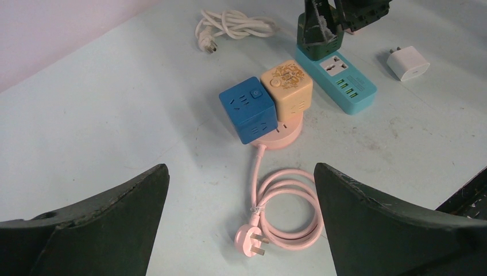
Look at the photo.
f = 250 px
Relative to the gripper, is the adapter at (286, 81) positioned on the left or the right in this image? Right
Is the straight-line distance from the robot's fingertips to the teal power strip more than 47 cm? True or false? False
